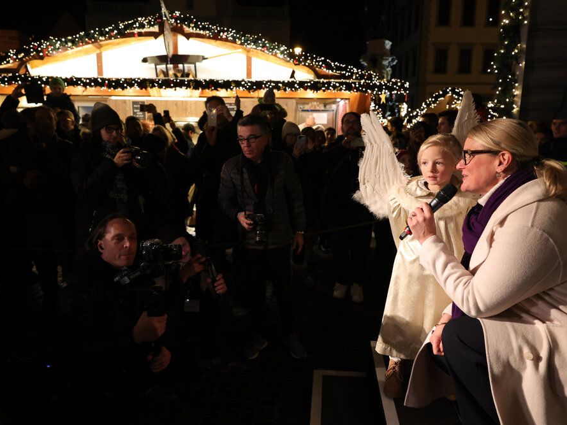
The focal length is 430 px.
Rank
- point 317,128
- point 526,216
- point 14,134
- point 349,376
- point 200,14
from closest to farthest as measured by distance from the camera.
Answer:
point 526,216, point 349,376, point 14,134, point 317,128, point 200,14

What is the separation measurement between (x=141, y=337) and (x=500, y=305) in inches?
75.9

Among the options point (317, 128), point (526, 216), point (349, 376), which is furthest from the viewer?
point (317, 128)

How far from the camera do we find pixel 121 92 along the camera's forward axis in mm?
10153

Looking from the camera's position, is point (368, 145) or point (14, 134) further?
point (14, 134)

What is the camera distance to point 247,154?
3.52 m

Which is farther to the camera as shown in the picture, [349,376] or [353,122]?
[353,122]

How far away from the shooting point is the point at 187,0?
68.3 feet

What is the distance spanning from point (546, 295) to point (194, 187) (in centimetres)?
462

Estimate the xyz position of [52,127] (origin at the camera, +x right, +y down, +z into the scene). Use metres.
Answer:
(-2.36, -0.87, 4.36)

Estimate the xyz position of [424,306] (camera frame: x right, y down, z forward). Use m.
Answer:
(0.91, 0.60, 2.80)

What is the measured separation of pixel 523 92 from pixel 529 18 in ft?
1.88

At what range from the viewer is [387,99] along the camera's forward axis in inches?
424

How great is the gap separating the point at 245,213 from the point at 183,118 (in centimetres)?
778

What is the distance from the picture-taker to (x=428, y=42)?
32490 millimetres

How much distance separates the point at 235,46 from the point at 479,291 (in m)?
9.69

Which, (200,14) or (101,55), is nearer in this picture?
(101,55)

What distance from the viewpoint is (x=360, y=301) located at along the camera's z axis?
5036mm

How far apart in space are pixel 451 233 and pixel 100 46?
9.67m

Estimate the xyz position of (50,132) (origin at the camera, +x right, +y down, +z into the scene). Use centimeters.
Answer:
(-237, -82, 435)

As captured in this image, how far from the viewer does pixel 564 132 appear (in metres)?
4.68

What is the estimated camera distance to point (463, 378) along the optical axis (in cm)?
202

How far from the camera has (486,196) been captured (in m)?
2.06
